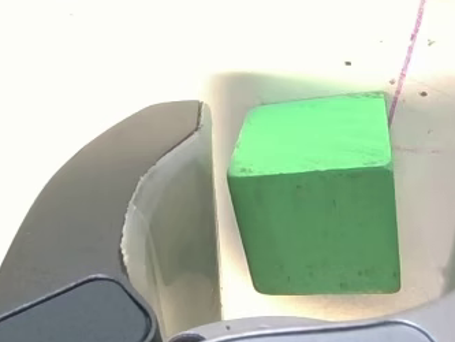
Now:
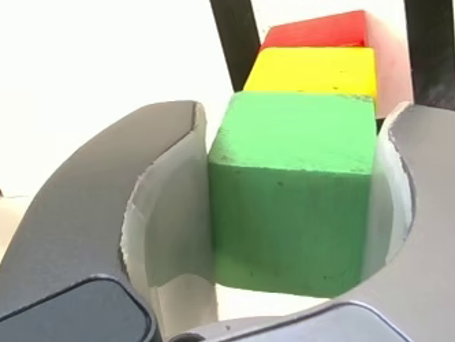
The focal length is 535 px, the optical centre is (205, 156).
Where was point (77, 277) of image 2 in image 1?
on the gripper
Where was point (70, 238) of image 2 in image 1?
on the gripper
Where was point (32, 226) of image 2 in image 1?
on the gripper
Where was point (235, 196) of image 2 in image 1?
moved
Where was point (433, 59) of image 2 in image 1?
out of view
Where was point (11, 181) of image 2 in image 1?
out of view
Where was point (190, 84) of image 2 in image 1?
out of view
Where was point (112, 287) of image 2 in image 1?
on the gripper
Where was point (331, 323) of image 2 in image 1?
on the gripper
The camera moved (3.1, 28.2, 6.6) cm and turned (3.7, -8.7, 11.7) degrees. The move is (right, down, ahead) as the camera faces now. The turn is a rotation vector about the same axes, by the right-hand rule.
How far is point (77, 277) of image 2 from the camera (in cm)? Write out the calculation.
Same point in image 1: it moves with the camera, so can't triangulate
Depth ≈ 7.5 cm
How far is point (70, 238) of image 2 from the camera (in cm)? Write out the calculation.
Same point in image 1: it moves with the camera, so can't triangulate
Depth ≈ 8.2 cm
